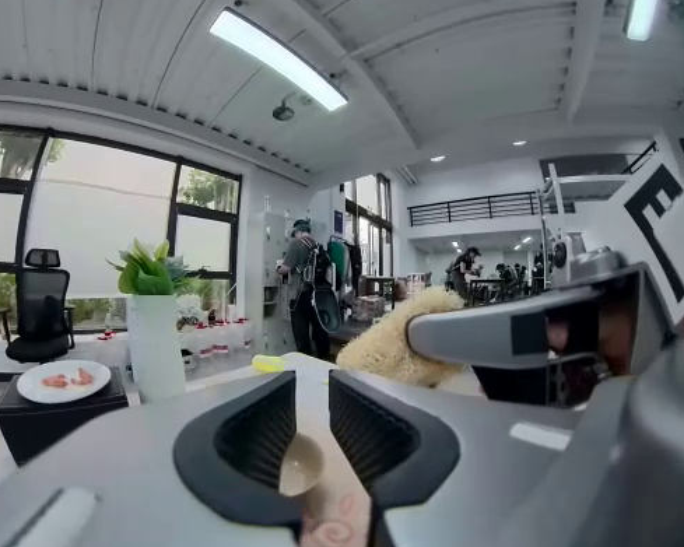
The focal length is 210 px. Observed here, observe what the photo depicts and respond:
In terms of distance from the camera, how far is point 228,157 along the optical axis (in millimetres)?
2405

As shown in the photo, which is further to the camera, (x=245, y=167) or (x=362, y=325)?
(x=362, y=325)

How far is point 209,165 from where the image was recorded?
2.406 metres

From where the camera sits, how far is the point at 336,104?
154.4 centimetres

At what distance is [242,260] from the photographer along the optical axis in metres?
2.688

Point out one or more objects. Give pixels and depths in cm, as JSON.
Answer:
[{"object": "bowl", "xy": [300, 463], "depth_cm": 22.4}]

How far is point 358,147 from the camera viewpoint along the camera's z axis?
113.43 inches

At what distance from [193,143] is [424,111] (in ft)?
9.232

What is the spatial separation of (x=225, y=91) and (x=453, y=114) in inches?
100.45

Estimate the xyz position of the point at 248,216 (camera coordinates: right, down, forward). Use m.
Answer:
(-1.305, -0.815, 2.710)

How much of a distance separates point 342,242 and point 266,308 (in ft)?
6.913

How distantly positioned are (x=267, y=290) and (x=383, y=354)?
261.4 centimetres

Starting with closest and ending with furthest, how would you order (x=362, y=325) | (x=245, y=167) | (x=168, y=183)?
(x=168, y=183)
(x=245, y=167)
(x=362, y=325)

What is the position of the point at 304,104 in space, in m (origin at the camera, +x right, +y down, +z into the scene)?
(-0.364, -1.873, 1.915)

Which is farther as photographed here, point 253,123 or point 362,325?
point 362,325

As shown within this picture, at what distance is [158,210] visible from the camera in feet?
6.270

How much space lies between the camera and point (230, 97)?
161.5 cm

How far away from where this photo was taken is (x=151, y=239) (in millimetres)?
1866
